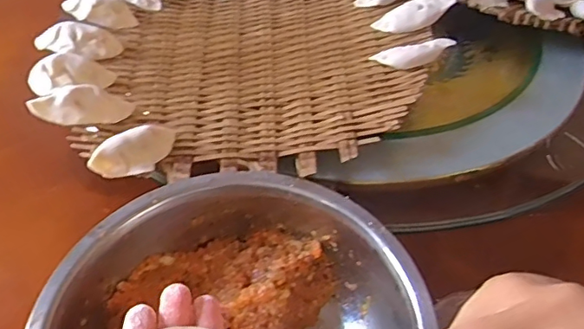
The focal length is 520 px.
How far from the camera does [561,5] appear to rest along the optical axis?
0.609m

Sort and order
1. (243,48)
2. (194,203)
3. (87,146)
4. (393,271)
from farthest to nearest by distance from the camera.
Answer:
(243,48), (87,146), (194,203), (393,271)

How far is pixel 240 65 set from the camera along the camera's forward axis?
1.776ft

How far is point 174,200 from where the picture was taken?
1.226 feet

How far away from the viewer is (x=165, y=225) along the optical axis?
386 millimetres

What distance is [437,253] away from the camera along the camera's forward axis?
45.8 cm

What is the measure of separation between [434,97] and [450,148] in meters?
0.074

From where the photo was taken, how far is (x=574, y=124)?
503mm

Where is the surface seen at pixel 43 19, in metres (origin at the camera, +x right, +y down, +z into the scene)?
(-0.319, -0.187, 0.667)

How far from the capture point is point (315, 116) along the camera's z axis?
47.8 cm

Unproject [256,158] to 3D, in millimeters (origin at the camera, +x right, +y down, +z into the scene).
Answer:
(-30, -5, 436)

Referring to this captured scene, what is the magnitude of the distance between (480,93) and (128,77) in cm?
36.2

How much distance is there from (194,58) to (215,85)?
55mm

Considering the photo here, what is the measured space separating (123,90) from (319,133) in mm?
193

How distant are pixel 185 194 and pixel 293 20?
306mm

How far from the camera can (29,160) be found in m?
0.510

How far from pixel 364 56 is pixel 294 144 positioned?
151 mm

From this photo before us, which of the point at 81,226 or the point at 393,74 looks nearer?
the point at 81,226

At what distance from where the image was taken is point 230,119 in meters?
0.477

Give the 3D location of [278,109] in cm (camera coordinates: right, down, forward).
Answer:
(-1.3, -5.2, 49.1)

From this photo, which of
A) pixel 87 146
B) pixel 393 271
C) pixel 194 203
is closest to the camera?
pixel 393 271

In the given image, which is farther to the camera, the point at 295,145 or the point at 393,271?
the point at 295,145

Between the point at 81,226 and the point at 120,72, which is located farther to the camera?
the point at 120,72
